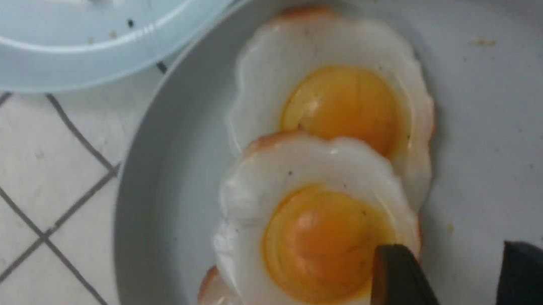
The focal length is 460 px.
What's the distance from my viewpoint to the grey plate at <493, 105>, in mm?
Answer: About 156 mm.
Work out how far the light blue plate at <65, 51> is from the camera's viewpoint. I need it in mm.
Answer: About 169 mm.
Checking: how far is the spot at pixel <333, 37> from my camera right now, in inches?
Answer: About 6.0 in.
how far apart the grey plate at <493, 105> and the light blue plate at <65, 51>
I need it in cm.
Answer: About 15.3 cm.
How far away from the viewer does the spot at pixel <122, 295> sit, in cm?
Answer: About 15.9 cm.
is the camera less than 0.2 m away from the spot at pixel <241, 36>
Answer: Yep.
